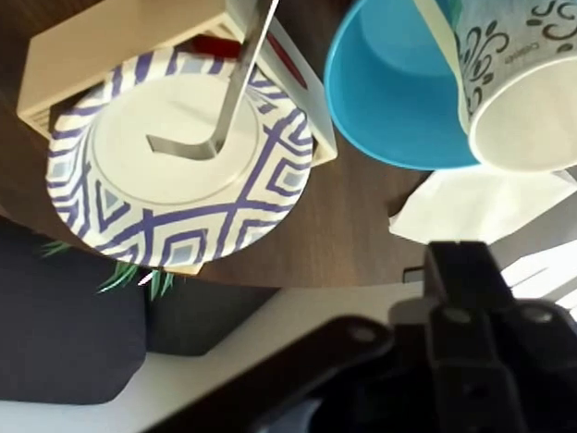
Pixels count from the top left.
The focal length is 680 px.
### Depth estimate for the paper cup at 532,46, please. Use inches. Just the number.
12.2

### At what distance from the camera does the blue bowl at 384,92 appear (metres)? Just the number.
0.436

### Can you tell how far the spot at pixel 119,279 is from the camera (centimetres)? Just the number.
151.9

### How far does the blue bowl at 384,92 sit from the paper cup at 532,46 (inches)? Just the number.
5.4

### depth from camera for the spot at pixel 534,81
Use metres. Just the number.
0.382

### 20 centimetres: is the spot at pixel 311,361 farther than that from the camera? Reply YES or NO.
NO

